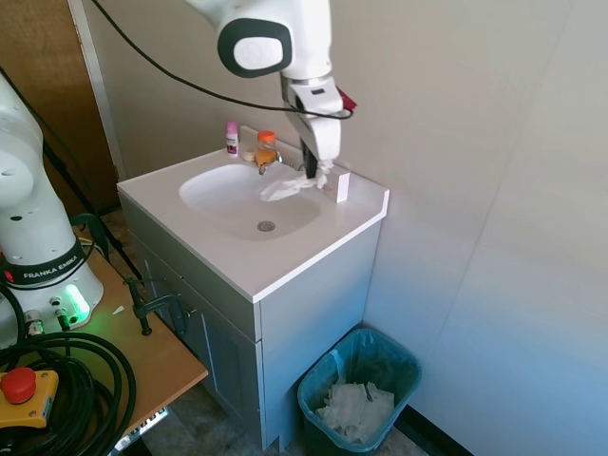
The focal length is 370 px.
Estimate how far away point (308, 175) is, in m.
0.758
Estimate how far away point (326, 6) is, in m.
0.541
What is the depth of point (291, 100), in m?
0.619
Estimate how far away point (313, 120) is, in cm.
59.5
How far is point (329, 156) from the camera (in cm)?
63.0
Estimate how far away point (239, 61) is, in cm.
54.7
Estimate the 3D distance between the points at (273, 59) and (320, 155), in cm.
16.4
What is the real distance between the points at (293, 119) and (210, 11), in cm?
22.5
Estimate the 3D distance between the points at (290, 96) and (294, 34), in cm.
9.6
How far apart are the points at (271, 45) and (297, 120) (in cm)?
17.1
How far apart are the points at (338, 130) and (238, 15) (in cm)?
22.1
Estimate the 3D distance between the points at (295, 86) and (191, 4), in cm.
21.2
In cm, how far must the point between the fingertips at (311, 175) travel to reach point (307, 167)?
3.0
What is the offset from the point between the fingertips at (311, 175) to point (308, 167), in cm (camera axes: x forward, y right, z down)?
-3.0, -0.6, -1.1
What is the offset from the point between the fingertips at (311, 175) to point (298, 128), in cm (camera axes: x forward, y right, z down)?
-7.1, -2.5, -7.7
